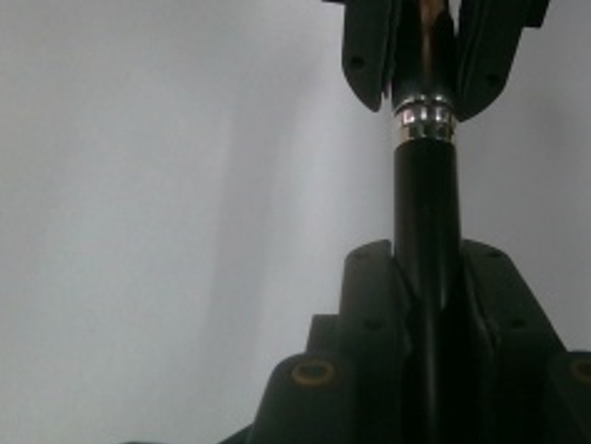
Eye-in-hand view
### What is the distance between the camera and the spot at 250,205? No need to be exact. Tell me briefly.
Somewhere near 16 cm.

### What is the distance between the camera and the black-handled brush at 425,188? No need to be exact. Tell me briefly.
Somewhere near 9 cm.

### What is the distance between the camera and the spot at 544,278? No need to be exact. Tell me briefly.
Somewhere near 16 cm.

### What is the distance between the camera and the spot at 455,315? No need to be exact. Tell me briefly.
Somewhere near 8 cm.

### What is the distance between the camera and the spot at 293,13? No need to be exact. Tell me briefly.
Somewhere near 19 cm.

### What is the distance between the camera and the spot at 392,26? No need to be exact. Tell me briefly.
Somewhere near 10 cm.

### Depth estimate for the spot at 273,210, please. No need to be exact. Tell me briefly.
Depth: 16 cm.

